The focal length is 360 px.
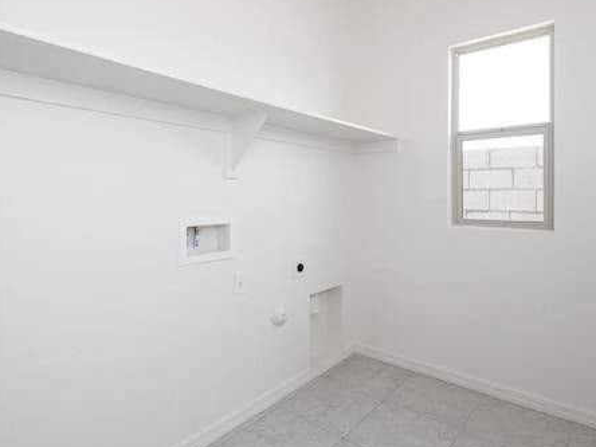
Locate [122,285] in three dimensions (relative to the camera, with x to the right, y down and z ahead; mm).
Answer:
(-808, 281, 1676)

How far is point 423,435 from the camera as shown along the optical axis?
2.15m

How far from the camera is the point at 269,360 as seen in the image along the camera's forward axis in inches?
95.6

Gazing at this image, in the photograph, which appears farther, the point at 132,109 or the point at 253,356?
the point at 253,356

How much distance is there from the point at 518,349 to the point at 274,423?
168 cm

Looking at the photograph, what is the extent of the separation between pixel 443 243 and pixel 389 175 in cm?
68

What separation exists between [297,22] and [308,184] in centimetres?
120

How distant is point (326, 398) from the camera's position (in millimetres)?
2522

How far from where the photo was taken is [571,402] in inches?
91.1

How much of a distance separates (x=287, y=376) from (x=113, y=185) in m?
1.74

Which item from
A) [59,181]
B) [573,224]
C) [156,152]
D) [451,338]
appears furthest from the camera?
[451,338]

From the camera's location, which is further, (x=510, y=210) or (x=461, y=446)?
(x=510, y=210)

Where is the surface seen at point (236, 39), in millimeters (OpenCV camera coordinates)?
(-374, -1126, 2140)

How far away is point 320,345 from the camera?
3.15 m

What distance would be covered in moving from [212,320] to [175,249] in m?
0.48

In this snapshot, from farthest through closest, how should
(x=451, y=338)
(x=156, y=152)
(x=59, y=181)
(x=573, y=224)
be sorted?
(x=451, y=338)
(x=573, y=224)
(x=156, y=152)
(x=59, y=181)

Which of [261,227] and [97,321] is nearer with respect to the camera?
[97,321]

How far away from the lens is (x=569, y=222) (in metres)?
2.24

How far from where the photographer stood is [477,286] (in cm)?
261

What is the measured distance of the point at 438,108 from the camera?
8.83 feet

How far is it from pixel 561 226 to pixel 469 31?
4.87 ft

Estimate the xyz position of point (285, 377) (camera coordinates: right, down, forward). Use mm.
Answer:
(-90, 1060, 2555)

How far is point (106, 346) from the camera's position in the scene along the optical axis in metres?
1.64
